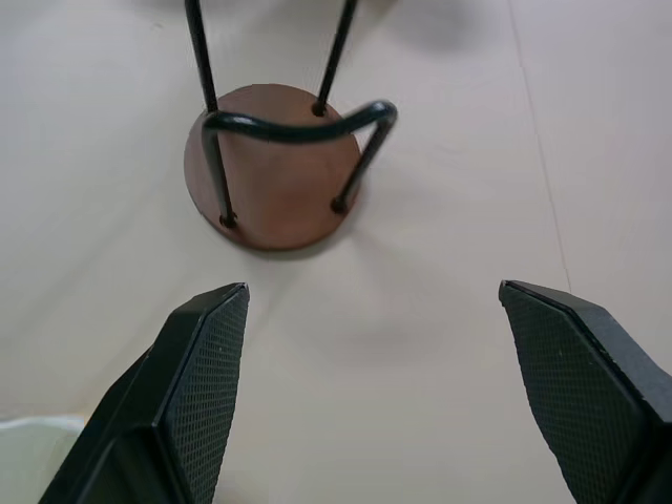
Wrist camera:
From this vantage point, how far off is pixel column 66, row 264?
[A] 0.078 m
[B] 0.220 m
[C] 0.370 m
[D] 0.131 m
B
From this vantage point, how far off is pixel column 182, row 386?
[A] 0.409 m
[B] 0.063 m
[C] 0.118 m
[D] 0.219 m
B
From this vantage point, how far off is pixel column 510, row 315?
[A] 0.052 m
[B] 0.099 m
B
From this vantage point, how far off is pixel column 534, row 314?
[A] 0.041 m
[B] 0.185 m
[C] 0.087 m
C
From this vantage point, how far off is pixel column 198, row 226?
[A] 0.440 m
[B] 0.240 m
B
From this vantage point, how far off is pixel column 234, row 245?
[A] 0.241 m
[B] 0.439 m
A
